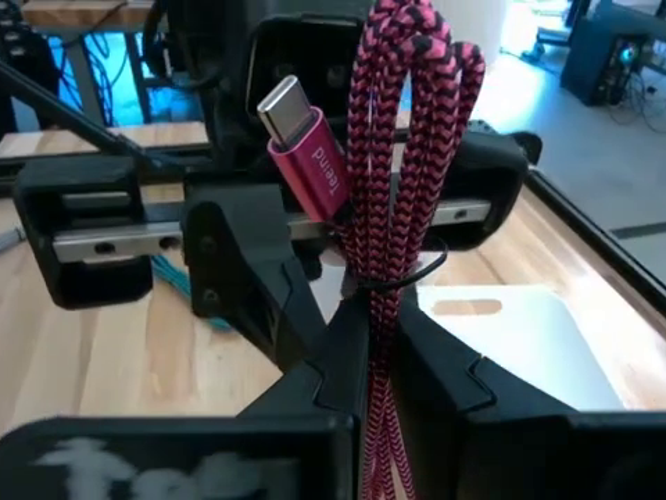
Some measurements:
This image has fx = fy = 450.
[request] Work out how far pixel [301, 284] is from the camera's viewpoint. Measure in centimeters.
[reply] 13.2 centimeters
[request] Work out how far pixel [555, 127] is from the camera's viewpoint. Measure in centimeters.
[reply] 291.4 centimeters
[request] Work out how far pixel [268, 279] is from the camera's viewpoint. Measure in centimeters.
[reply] 13.0 centimeters
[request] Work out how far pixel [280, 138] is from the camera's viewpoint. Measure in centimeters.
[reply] 9.1 centimeters
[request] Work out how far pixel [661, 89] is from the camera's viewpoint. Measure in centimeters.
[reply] 338.5 centimeters
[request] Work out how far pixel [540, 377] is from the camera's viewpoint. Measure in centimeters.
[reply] 36.6 centimeters
